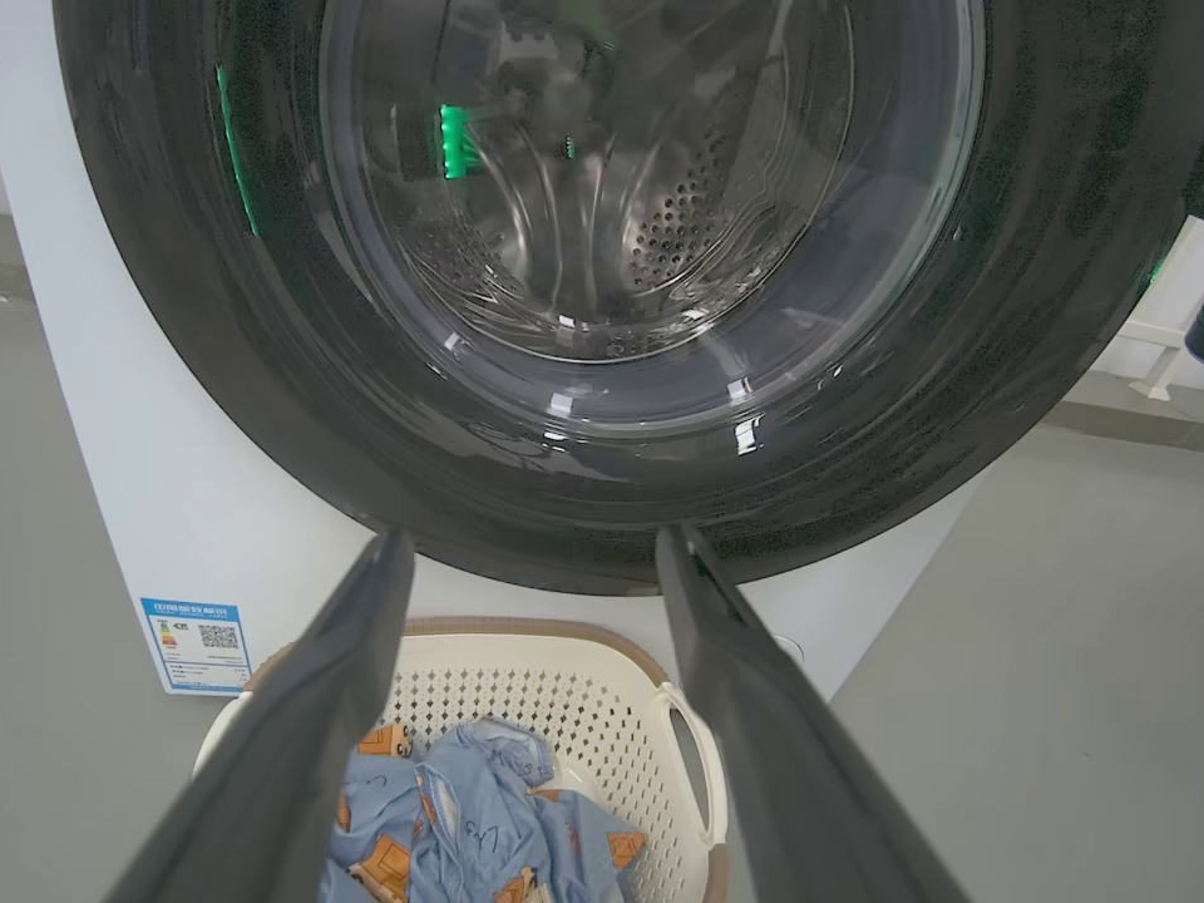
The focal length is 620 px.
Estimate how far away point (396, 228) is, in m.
0.32
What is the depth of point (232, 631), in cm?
44.1
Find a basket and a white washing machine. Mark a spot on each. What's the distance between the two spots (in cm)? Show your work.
Basket: pixel (562, 679), depth: about 47.4 cm
White washing machine: pixel (523, 277), depth: about 35.7 cm
Gap across the image: about 27.9 cm
Depth gap = 47.4 - 35.7 = 11.7 cm
Distance = sqrt(gap across the image^2 + depth gap^2) = sqrt(27.9^2 + 11.7^2) = 30.3 cm
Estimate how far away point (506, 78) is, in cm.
29.8
